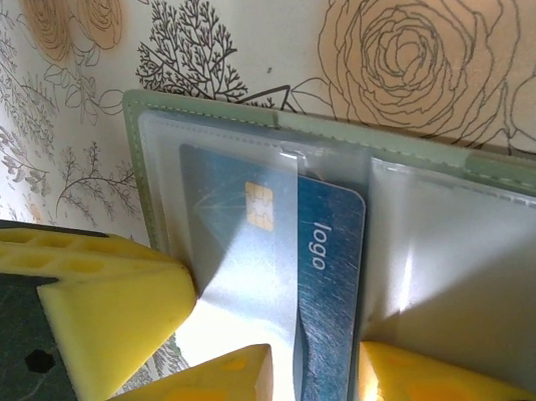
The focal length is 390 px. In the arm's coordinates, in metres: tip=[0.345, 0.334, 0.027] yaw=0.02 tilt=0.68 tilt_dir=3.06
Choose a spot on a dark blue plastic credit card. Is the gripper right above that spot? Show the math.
Dark blue plastic credit card: pixel (331, 263)
Going straight down, the gripper lands at: (329, 349)
Error right in the image ≈ 0.000 m
Error up in the image ≈ 0.025 m
Image right, in the arm's axes = (cos(yaw), sin(yaw)) = (cos(0.02), sin(0.02)) = (1.000, 0.020)
Image up, in the arm's axes = (-sin(yaw), cos(yaw)) = (-0.020, 1.000)
Move = error right × image right + error up × image up = 0.000 × (1.000, 0.020) + 0.025 × (-0.020, 1.000) = (-0.001, 0.025) m
New position = tip + move = (0.345, 0.334) + (-0.001, 0.025) = (0.344, 0.359) m
Distance to move = √((-0.001)² + 0.025²) = 0.025 m
Lined up (within 0.02 m)? 0.025 ≥ 0.02, so no
